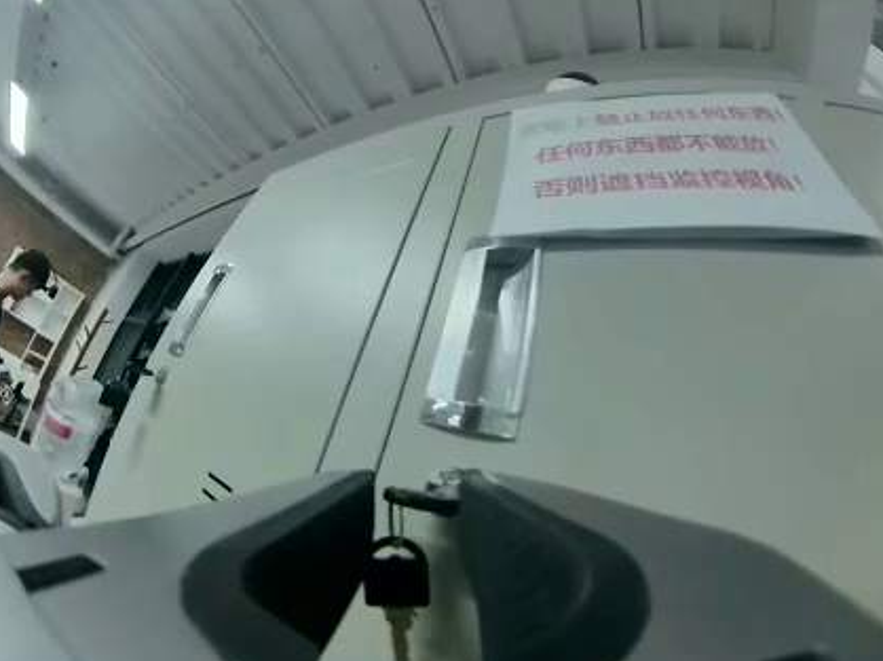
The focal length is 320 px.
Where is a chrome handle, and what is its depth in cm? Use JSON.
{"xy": [478, 374], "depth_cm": 13.6}
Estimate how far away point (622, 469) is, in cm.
9.3
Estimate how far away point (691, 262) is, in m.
0.116
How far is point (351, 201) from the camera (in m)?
0.268
